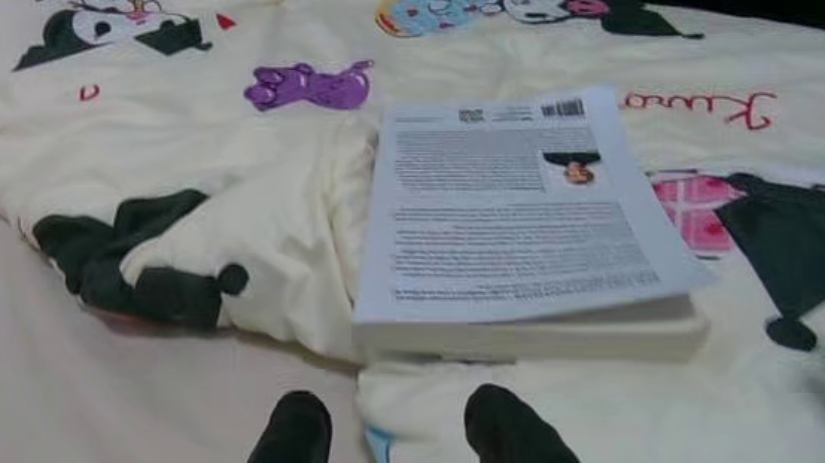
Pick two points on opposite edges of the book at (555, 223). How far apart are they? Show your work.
Actual size ≈ 14.0 cm
Endpoints: (369, 225), (671, 222)
Size in pixels = √((671 − 369)² + (225 − 222)²) = 302 px
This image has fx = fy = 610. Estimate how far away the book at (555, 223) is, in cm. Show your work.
Distance = focal length × actual size / size in pixels = 610 × 14.0 / 302 = 28.3 cm
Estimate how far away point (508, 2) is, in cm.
58.4
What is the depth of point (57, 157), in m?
0.452
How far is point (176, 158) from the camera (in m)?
0.422
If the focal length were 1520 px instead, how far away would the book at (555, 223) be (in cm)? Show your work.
Distance = focal length × actual size / size in pixels = 1520 × 14.0 / 302 = 70.5 cm
